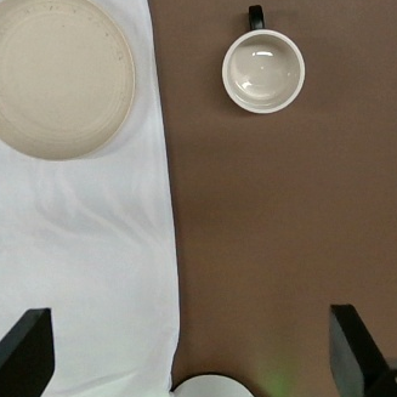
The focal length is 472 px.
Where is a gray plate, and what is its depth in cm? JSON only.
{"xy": [52, 73], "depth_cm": 64.0}
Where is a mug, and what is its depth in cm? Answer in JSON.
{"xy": [262, 72], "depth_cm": 62.2}
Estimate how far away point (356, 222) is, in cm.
66.3
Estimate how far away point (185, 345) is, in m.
0.718
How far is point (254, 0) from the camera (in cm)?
61.5
